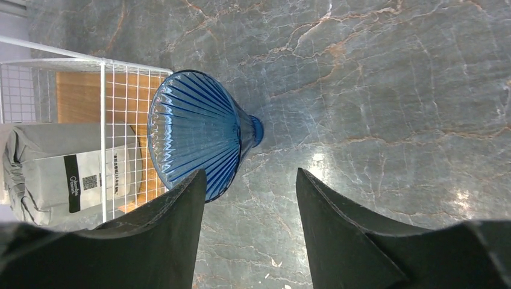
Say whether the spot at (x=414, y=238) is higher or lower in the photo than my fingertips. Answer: Lower.
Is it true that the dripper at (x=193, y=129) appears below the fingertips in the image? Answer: No.
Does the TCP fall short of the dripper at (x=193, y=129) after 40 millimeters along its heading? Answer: Yes.
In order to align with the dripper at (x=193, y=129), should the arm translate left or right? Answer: Left.
